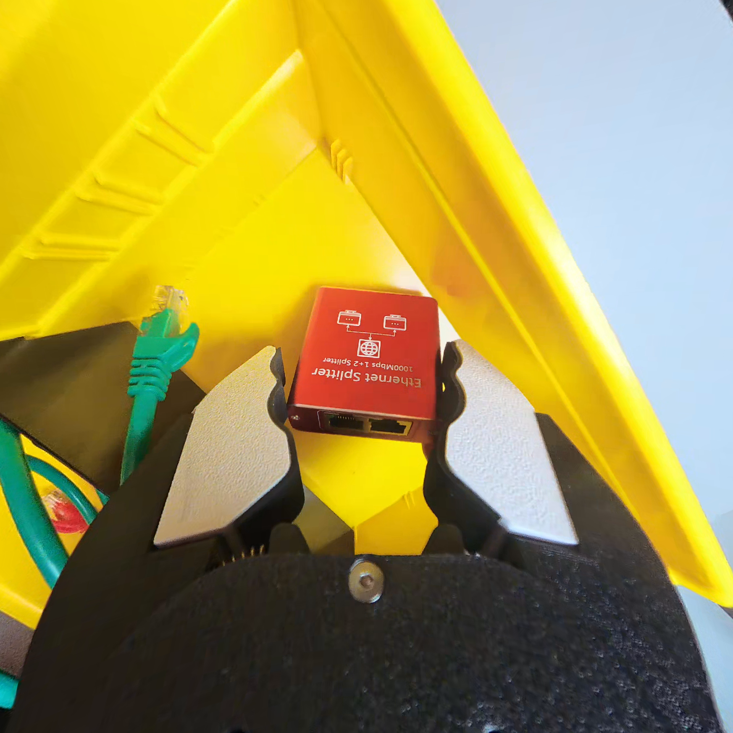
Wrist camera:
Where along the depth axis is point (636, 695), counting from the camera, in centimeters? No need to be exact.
4 cm.

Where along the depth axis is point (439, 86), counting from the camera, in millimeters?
53 mm.

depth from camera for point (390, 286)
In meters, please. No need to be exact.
0.16 m.

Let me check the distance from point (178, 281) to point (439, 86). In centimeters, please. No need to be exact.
15 cm.

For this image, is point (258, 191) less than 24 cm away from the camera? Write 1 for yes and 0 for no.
1

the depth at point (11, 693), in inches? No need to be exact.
4 in.

